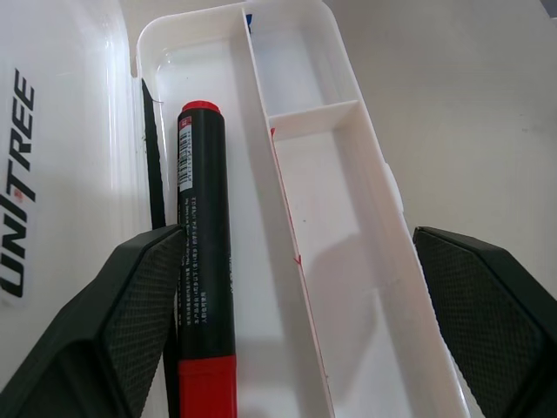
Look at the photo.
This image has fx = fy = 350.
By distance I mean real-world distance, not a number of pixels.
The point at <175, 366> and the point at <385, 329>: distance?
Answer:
0.071 metres
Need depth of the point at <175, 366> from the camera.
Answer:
0.108 metres
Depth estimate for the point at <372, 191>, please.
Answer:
0.131 metres
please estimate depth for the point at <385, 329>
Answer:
0.117 metres
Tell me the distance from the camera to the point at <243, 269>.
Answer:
0.124 metres
